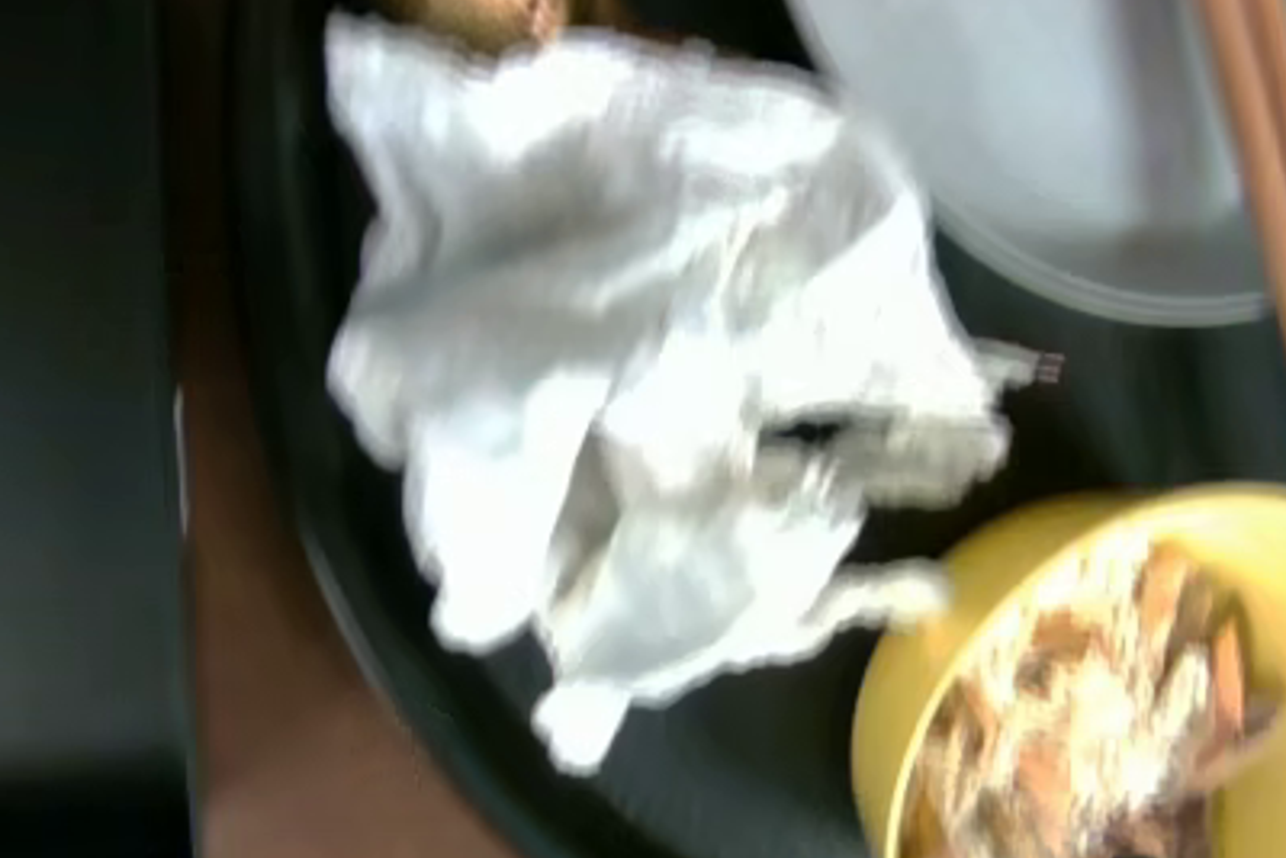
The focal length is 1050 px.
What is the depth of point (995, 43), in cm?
19.9
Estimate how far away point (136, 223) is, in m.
0.178
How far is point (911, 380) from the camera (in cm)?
18.5
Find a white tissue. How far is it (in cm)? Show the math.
Pixel: (647, 294)
Opposite edges: (530, 52), (805, 654)
Apparent span = sqrt((805 - 530)**2 + (654 - 52)**2) = 662 px
Physical span ~ 10.4 cm
Depth = focal length * physical span / apparent span = 1050 * 10.4 / 662 = 16.5 cm
